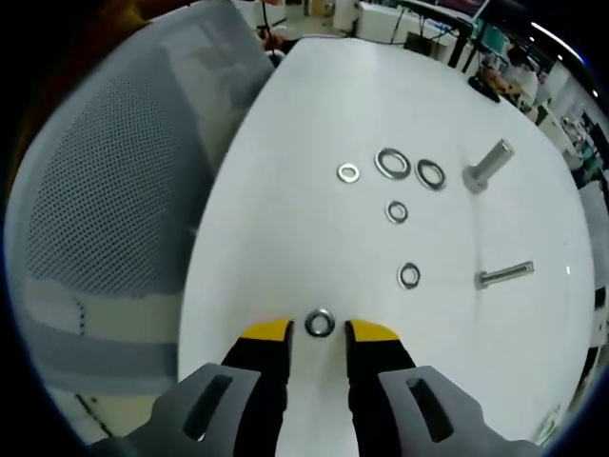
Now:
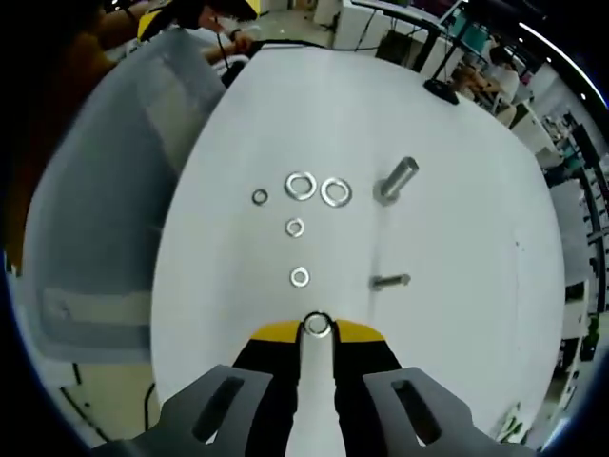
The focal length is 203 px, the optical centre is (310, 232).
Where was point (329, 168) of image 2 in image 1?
[417, 149]
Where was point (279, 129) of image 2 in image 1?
[351, 105]
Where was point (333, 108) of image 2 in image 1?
[399, 91]
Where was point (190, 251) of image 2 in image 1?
[246, 243]
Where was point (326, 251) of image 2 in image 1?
[434, 242]
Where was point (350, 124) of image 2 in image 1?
[421, 108]
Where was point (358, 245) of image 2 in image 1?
[461, 235]
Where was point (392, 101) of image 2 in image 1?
[448, 93]
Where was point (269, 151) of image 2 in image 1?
[346, 124]
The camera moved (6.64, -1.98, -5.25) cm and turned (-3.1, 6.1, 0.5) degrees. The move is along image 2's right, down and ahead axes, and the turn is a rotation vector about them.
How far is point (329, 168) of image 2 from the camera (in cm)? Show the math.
Match in image 1: (417, 149)
Lens distortion: too large to triangulate
Estimated depth: about 23.0 cm
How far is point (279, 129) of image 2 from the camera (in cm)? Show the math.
Match in image 1: (351, 105)
Lens distortion: too large to triangulate
Estimated depth: about 24.3 cm
